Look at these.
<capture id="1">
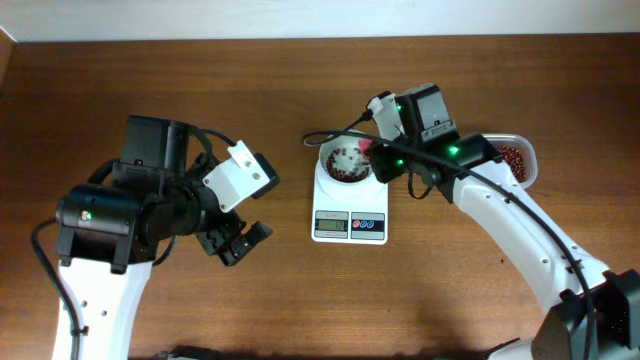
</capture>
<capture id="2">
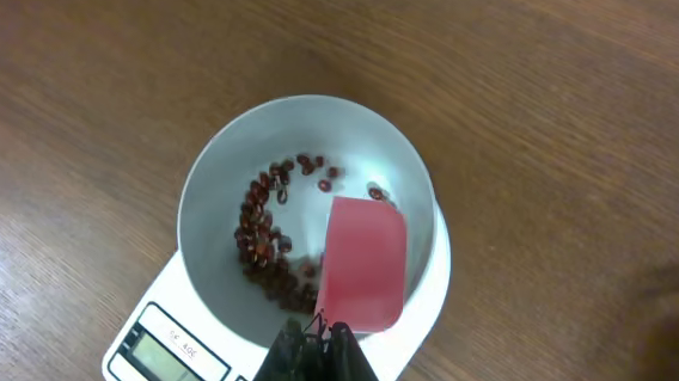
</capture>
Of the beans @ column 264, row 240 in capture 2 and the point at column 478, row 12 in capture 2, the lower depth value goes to the beans @ column 264, row 240 in capture 2.
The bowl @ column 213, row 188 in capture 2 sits 20 centimetres from the camera.
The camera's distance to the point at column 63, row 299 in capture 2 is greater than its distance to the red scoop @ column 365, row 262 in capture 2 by 15 centimetres.
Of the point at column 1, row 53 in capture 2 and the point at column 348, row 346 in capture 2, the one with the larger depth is the point at column 1, row 53 in capture 2.
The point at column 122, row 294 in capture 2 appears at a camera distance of 26 centimetres.
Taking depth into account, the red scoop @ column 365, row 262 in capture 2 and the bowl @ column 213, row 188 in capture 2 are 12 centimetres apart.
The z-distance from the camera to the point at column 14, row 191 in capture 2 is 29 centimetres.
